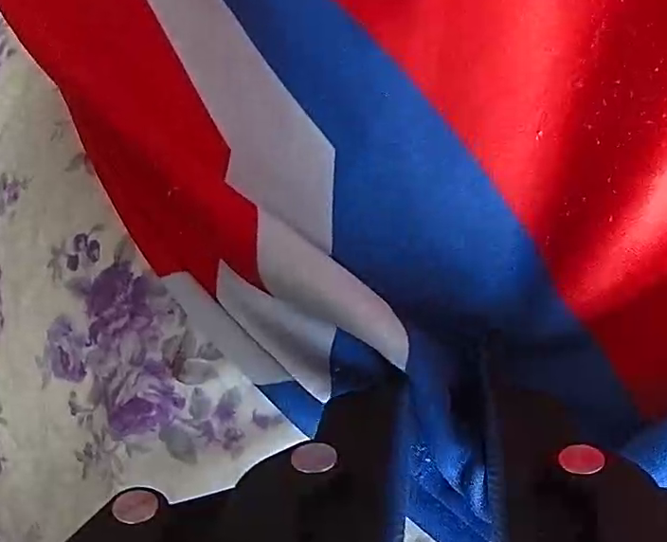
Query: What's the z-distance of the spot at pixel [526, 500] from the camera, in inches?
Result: That's 2.8 in.
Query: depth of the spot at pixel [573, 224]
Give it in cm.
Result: Maybe 10.0 cm.
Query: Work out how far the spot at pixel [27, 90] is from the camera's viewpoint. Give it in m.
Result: Maybe 0.167 m.
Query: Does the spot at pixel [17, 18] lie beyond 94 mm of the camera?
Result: Yes.
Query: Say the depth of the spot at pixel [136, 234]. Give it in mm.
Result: 134 mm, roughly.
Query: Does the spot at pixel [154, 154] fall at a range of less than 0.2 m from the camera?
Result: Yes.
